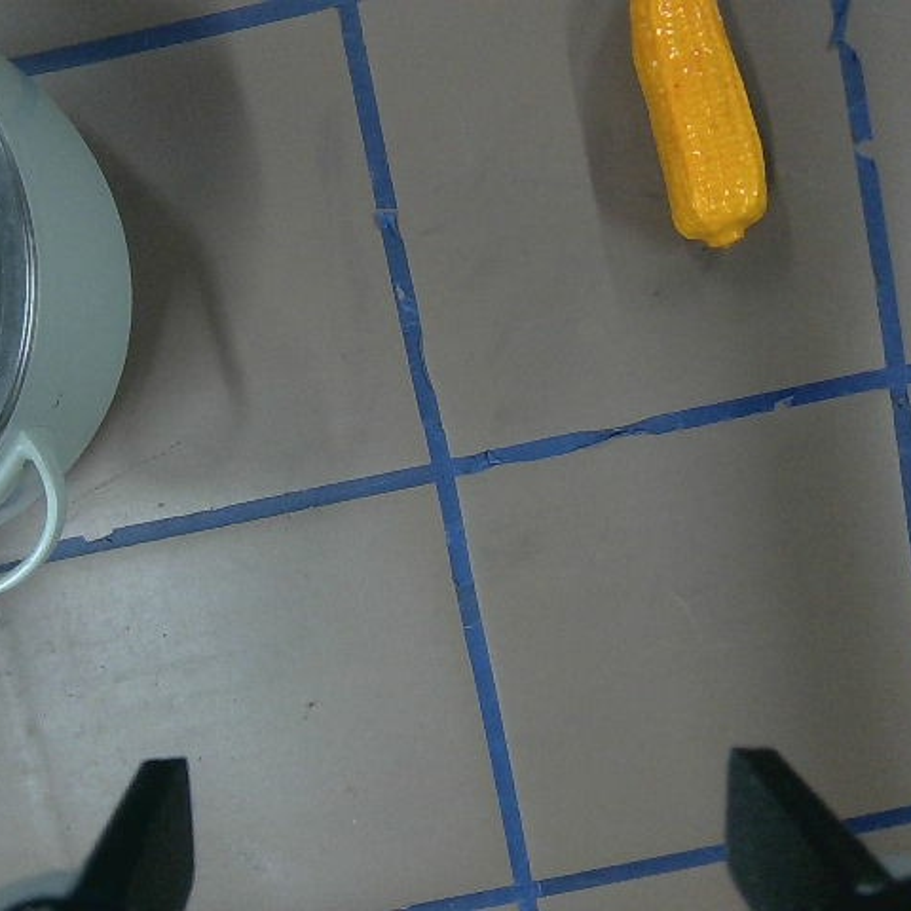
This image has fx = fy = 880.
<question>State whether the corn appears left or right of the gripper.</question>
<answer>right</answer>
<question>Estimate the left/right move needed to align the gripper with the pot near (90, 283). [centimetres]</question>
<answer>left 12.8 cm</answer>
<question>What forward distance along the tool axis separates the fingertips from the pot? [centimetres]</question>
<answer>19.1 cm</answer>
